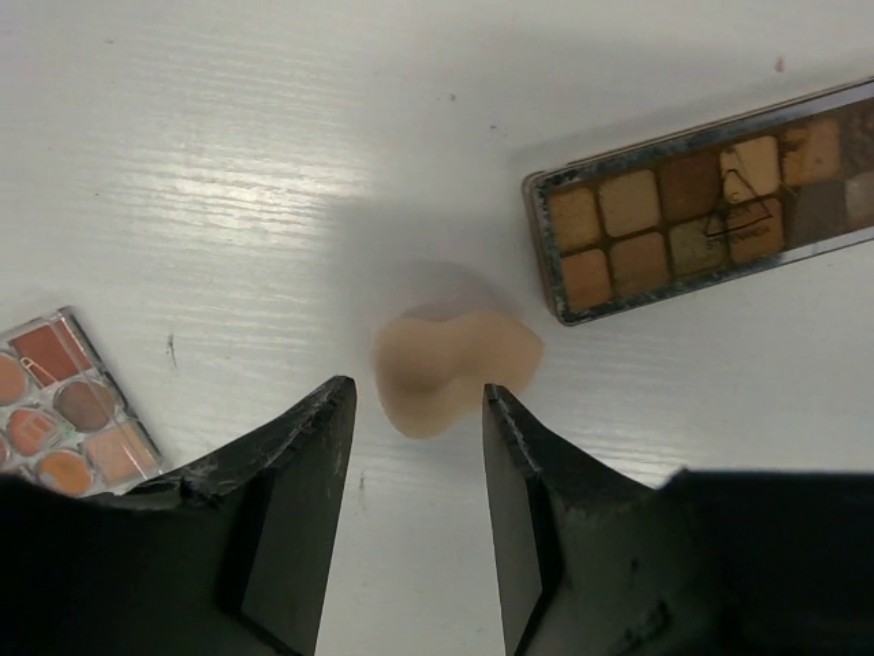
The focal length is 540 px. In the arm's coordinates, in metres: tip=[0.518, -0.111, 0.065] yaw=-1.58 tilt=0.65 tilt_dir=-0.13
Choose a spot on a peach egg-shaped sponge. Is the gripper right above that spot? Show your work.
Peach egg-shaped sponge: pixel (432, 365)
Where the gripper would land: (410, 358)
Error right in the picture: about 0.007 m
Error up in the picture: about -0.002 m
Picture right, in the arm's axes = (cos(yaw), sin(yaw)) = (cos(-1.58), sin(-1.58)) = (-0.009, -1.000)
Picture up, in the arm's axes = (-sin(yaw), cos(yaw)) = (1.000, -0.009)
Move = error right * picture right + error up * picture up = 0.007 * (-0.009, -1.000) + (-0.002) * (1.000, -0.009) = (-0.002, -0.007) m
New position = tip + move = (0.518, -0.111) + (-0.002, -0.007) = (0.516, -0.118) m
Length of the move = sqrt((-0.002)^2 + (-0.007)^2) = 0.007 m
Lined up (within 0.02 m)? 0.007 < 0.02, so yes
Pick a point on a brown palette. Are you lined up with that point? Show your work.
Brown palette: pixel (675, 215)
Where the gripper would land: (410, 358)
Error right in the picture: about 0.090 m
Error up in the picture: about 0.048 m
Picture right, in the arm's axes = (cos(yaw), sin(yaw)) = (cos(-1.58), sin(-1.58)) = (-0.009, -1.000)
Picture up, in the arm's axes = (-sin(yaw), cos(yaw)) = (1.000, -0.009)
Move = error right * picture right + error up * picture up = 0.090 * (-0.009, -1.000) + 0.048 * (1.000, -0.009) = (0.047, -0.090) m
New position = tip + move = (0.518, -0.111) + (0.047, -0.090) = (0.565, -0.201) m
Length of the move = sqrt(0.047^2 + (-0.090)^2) = 0.102 m
Lined up (within 0.02 m)? 0.102 >= 0.02, so no
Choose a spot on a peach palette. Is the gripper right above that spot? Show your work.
Peach palette: pixel (74, 438)
Where the gripper would land: (410, 358)
Error right in the picture: about -0.122 m
Error up in the picture: about -0.031 m
Picture right, in the arm's axes = (cos(yaw), sin(yaw)) = (cos(-1.58), sin(-1.58)) = (-0.009, -1.000)
Picture up, in the arm's axes = (-sin(yaw), cos(yaw)) = (1.000, -0.009)
Move = error right * picture right + error up * picture up = -0.122 * (-0.009, -1.000) + (-0.031) * (1.000, -0.009) = (-0.030, 0.122) m
New position = tip + move = (0.518, -0.111) + (-0.030, 0.122) = (0.488, 0.011) m
Length of the move = sqrt((-0.030)^2 + 0.122^2) = 0.126 m
Lined up (within 0.02 m)? 0.126 >= 0.02, so no
